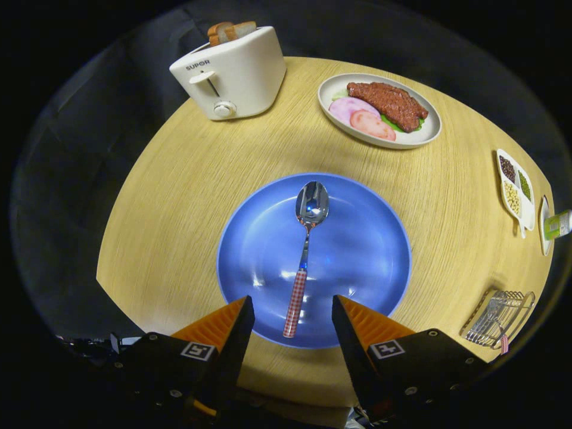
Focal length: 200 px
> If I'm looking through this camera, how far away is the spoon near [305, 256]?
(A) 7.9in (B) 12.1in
(A) 7.9in
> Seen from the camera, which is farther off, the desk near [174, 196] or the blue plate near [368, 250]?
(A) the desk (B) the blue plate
(A) the desk
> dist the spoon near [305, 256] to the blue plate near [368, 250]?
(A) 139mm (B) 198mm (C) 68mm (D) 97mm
(C) 68mm
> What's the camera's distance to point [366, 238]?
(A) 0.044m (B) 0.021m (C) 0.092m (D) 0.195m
(D) 0.195m
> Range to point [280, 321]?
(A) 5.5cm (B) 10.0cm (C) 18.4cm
(C) 18.4cm
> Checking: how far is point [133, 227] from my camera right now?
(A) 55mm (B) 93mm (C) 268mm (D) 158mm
(C) 268mm
